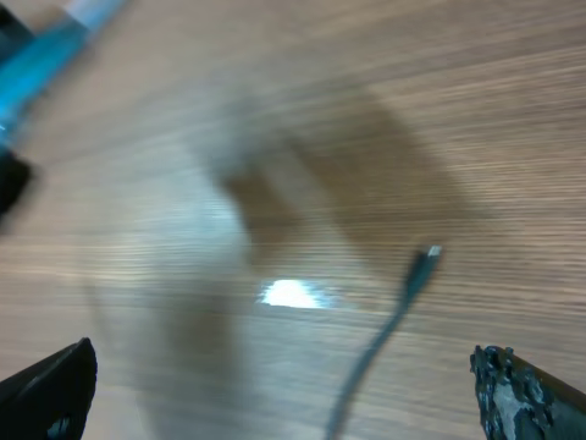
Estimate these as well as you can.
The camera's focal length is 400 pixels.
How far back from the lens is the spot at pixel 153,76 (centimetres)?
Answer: 40.6 cm.
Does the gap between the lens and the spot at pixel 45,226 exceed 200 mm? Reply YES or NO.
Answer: YES.
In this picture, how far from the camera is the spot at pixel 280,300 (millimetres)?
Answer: It's 278 mm away.
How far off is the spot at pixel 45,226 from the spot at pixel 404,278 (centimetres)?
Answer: They're about 39.4 cm apart.
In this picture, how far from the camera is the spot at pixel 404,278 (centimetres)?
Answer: Maybe 24.3 cm.
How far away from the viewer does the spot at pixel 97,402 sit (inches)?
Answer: I'd say 13.2 in.
